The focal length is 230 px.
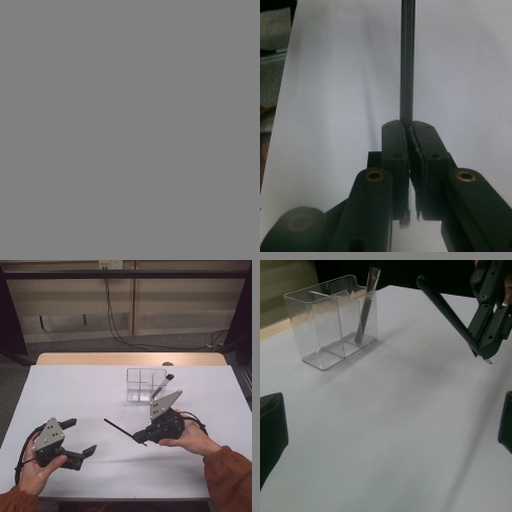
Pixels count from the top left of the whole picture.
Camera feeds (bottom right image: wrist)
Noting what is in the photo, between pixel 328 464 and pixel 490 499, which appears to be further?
pixel 328 464

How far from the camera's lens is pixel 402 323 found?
0.453 meters

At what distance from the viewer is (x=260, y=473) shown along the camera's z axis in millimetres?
71

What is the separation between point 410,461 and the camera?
21.1 centimetres

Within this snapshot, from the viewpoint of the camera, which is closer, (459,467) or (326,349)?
(459,467)

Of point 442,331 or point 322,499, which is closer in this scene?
point 322,499

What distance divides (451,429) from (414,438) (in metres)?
0.041

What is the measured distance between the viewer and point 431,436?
0.765 ft

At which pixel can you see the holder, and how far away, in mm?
(331, 323), 302 mm

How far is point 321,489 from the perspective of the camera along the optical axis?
0.619 ft

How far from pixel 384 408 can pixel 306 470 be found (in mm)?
107

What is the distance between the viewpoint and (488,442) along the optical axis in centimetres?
22.8

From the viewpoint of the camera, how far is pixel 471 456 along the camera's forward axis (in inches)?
8.48

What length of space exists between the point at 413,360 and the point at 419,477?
190 millimetres

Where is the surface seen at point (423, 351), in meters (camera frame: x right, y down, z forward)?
(0.058, -0.054, 0.367)

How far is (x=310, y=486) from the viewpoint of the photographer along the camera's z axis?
0.626ft

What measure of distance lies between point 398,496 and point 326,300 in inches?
9.26

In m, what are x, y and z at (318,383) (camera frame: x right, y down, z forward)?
(-0.092, -0.004, 0.304)
